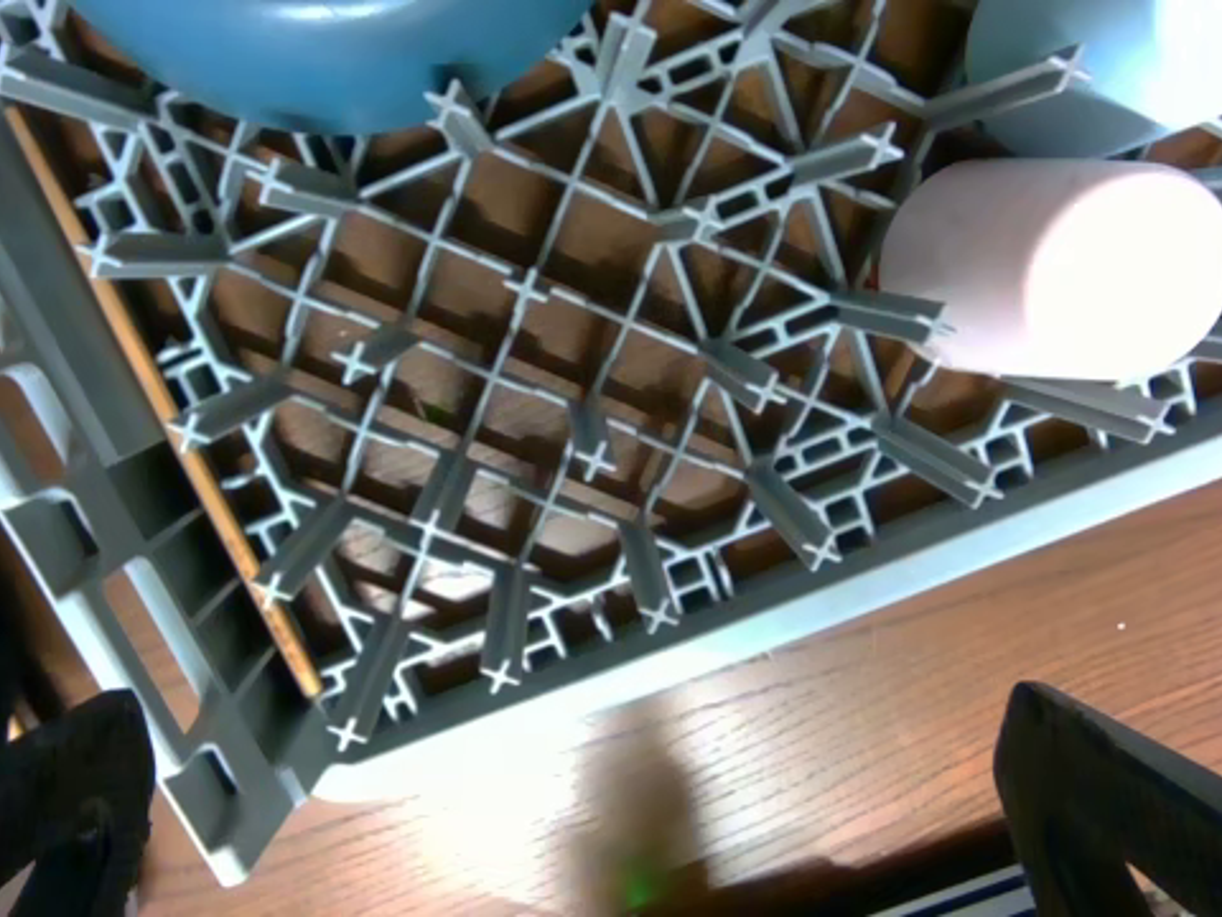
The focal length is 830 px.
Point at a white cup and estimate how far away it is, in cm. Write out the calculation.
Location: (1070, 253)
Edge pixels: (1052, 375), (1062, 161)
Apparent span = √((1062 − 1052)² + (375 − 161)²) = 214 px
Real span ≈ 5.9 cm
Distance = focal length × real span ÷ apparent span = 830 × 5.9 ÷ 214 = 22.9 cm
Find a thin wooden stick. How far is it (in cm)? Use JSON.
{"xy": [225, 533], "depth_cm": 31.8}
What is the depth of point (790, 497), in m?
0.297
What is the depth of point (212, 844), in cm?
26.4
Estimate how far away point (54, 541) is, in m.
0.246
